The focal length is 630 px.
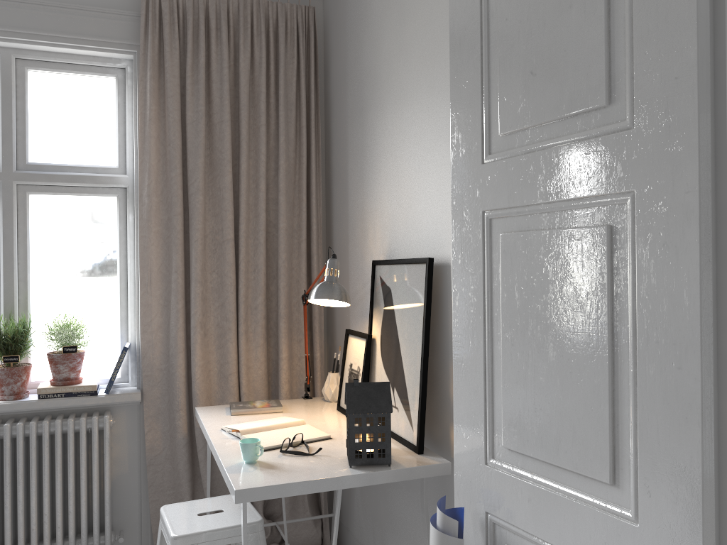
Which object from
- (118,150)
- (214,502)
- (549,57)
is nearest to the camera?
(549,57)

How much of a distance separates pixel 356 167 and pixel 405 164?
0.53 m

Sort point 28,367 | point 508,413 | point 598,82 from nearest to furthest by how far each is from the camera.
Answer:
point 598,82 → point 508,413 → point 28,367

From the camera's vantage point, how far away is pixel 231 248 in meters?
2.88

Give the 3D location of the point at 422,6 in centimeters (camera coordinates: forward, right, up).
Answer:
(211, 20, 89)

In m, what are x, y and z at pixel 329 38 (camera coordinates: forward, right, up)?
(3.10, -0.17, 1.14)

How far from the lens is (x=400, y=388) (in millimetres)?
2131

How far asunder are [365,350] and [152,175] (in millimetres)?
1254

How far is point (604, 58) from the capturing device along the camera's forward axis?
119 centimetres

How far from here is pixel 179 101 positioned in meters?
2.82

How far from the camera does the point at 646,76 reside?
1.11 m

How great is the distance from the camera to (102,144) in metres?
2.93

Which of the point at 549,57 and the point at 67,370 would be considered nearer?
the point at 549,57

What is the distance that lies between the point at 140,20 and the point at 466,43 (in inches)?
75.2

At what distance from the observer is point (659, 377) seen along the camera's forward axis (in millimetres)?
1096

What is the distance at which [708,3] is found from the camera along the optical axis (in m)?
1.04

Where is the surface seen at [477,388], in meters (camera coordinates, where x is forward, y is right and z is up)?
(1.52, 0.28, -0.29)

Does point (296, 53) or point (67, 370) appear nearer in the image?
point (67, 370)

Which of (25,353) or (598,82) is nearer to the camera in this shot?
(598,82)

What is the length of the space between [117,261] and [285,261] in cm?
79

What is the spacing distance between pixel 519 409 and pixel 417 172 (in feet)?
3.32

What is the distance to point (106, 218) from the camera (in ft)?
9.64

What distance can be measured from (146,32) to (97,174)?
67cm
